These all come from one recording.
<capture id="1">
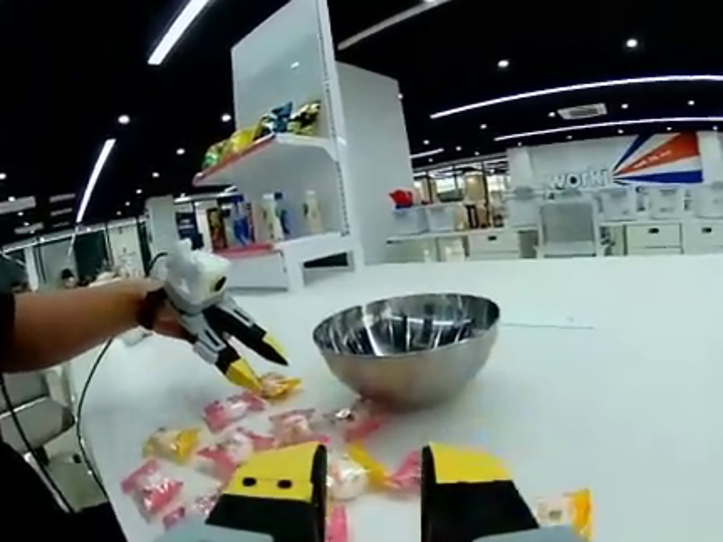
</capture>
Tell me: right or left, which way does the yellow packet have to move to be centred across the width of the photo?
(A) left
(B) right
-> A
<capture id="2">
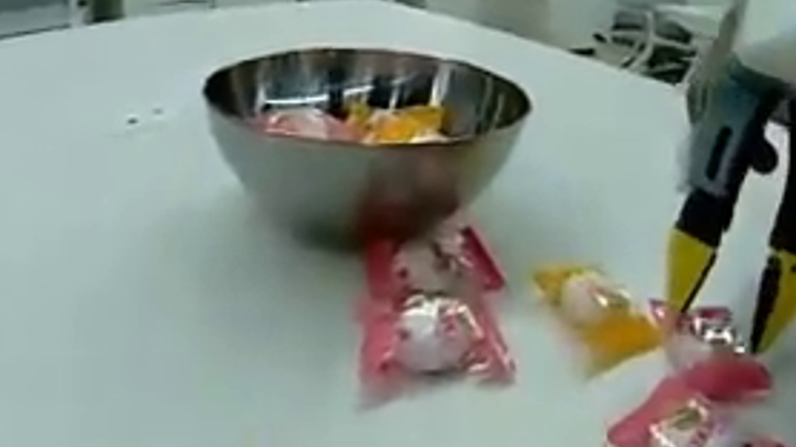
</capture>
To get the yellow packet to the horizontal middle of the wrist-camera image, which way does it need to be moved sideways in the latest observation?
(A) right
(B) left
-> B
